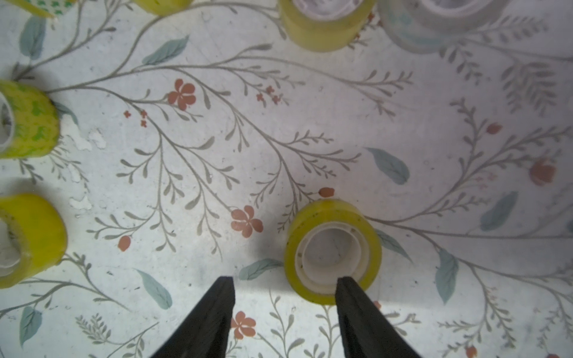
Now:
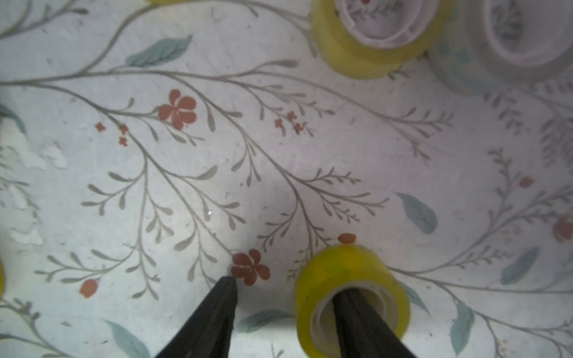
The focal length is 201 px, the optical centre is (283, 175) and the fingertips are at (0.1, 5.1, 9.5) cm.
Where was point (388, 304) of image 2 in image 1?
[361, 242]
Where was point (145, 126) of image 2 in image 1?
[158, 110]
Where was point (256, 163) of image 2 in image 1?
[244, 131]
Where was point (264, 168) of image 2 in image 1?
[251, 136]
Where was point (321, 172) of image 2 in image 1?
[298, 135]
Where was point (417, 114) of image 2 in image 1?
[377, 76]
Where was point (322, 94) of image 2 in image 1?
[293, 69]
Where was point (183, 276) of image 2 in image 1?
[193, 231]
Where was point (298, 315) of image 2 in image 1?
[284, 258]
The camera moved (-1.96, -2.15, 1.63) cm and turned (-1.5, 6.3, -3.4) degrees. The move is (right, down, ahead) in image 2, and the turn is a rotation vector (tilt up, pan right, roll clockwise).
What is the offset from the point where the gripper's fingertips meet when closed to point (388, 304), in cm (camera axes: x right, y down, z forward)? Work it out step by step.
Match in image 1: (361, 242)
Lens distortion: small
Corrected for the turn = (361, 242) rotated by (1.5, -6.3, 3.4) degrees = (332, 238)
Shift in y = 238 − 304 = -66 px
Pixels from centre = 238 − 175 = 63 px
Depth = (focal length × move down − pixels from centre × move ahead) / shift = (201 × (-2.15) − 63 × 1.63) / (-66) = (-432.15 − 102.69) / (-66) = -534.84 / (-66) = 8.1 cm
Right of the camera ≈ 4.2 cm
Down from the camera ≈ 4.9 cm
Offset = (right, down, depth) − fingertips = (4.2, 4.9, 8.1) − (0.1, 5.1, 9.5) = (4.1, -0.2, -1.4) cm
If I closed now, would that point be between the fingertips? maybe
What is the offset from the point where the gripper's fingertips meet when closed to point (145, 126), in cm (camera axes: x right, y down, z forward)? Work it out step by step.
Match in image 1: (158, 110)
Lens distortion: small
Corrected for the turn = (158, 110) rotated by (1.5, -6.3, 3.4) degrees = (128, 90)
Shift in y = 90 − 126 = -36 px
Pixels from centre = 90 − 175 = -85 px
Depth = (focal length × move down − pixels from centre × move ahead) / shift = (201 × (-2.15) − (-85) × 1.63) / (-36) = (-432.15 − (-138.55)) / (-36) = -293.6 / (-36) = 8.2 cm
Right of the camera ≈ -5.6 cm
Down from the camera ≈ -1.8 cm
Offset = (right, down, depth) − fingertips = (-5.6, -1.8, 8.2) − (0.1, 5.1, 9.5) = (-5.7, -6.9, -1.3) cm
If I closed now, would that point be between the fingertips? no
